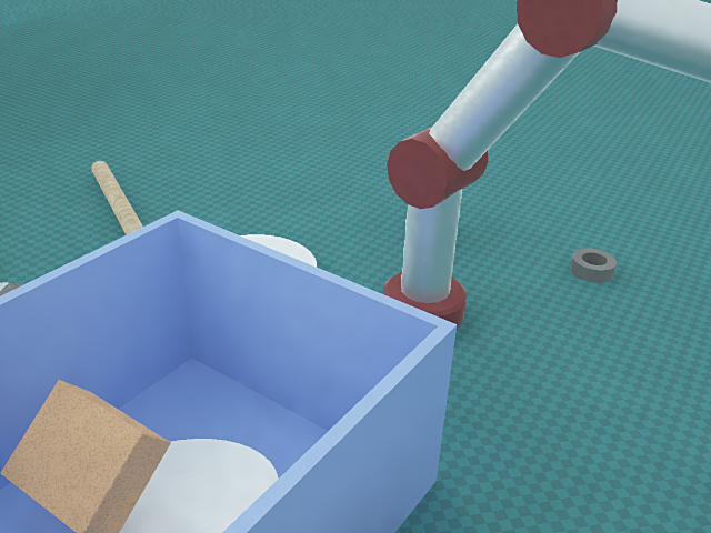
Of the surface at (90, 511) and the surface at (380, 372), which lies nearer to the camera?
A) the surface at (380, 372)
B) the surface at (90, 511)
Answer:
B)
Has the surface at (140, 198) got more than 54 centimetres of space between it and the camera?
A) No
B) Yes
Answer:
B)
Give me the range from the camera to the surface at (440, 190).
A) 72 centimetres
B) 44 centimetres
Answer:
A)
How far is the surface at (374, 350) from the surface at (108, 498)?
A) 44 centimetres
B) 83 centimetres
C) 23 centimetres
D) 157 centimetres
Answer:
C)
Estimate the distance from the camera to the surface at (108, 498).
A) 9 centimetres
B) 16 centimetres
C) 29 centimetres
D) 51 centimetres
Answer:
D)
The surface at (43, 500) is how far from the camera?
A) 28 centimetres
B) 52 centimetres
Answer:
B)
